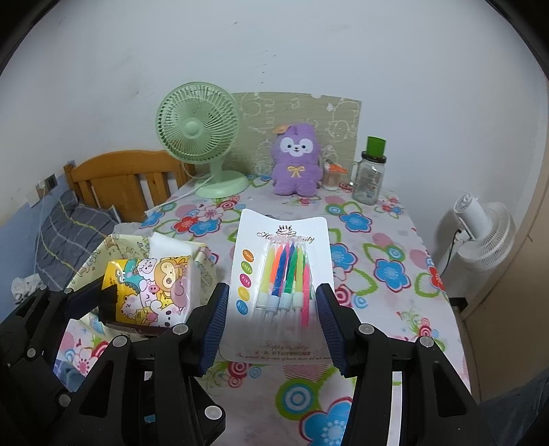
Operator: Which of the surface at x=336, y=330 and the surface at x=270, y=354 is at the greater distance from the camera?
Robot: The surface at x=270, y=354.
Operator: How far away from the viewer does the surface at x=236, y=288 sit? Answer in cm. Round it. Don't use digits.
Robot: Twelve centimetres.
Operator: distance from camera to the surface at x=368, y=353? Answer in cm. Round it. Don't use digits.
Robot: Six centimetres.
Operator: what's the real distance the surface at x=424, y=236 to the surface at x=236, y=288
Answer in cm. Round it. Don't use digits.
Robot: Ninety-one centimetres.
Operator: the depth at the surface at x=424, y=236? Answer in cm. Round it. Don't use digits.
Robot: Seventy-three centimetres.
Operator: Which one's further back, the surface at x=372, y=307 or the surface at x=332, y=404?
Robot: The surface at x=372, y=307.
